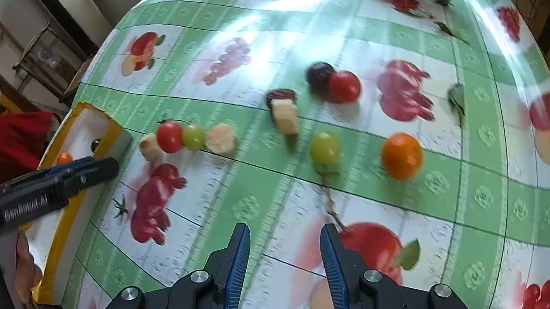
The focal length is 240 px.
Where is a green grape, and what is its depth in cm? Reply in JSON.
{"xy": [325, 150], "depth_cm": 18.2}
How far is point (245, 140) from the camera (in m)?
0.224
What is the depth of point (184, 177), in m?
0.223
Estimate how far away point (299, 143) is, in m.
0.211
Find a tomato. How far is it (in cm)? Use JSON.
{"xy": [170, 131], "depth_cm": 22.1}
